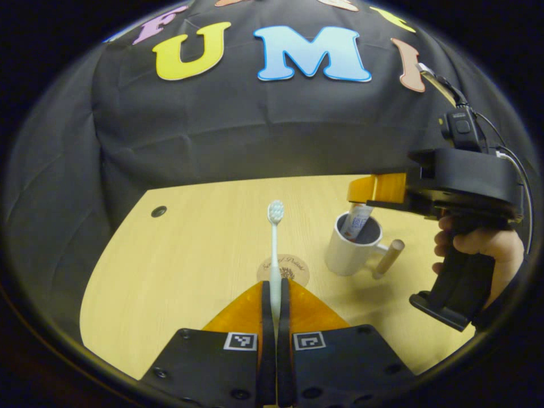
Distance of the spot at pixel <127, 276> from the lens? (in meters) About 0.325 meters from the camera.
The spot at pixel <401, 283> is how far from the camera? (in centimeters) It's roughly 24.0 centimeters from the lens.
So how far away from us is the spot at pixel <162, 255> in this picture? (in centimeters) The depth is 37.6 centimeters.
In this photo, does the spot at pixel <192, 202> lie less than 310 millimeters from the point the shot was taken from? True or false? false
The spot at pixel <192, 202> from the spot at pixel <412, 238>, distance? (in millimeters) Just about 618 millimeters.
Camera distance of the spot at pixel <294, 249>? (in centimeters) Roughly 35.2 centimeters.
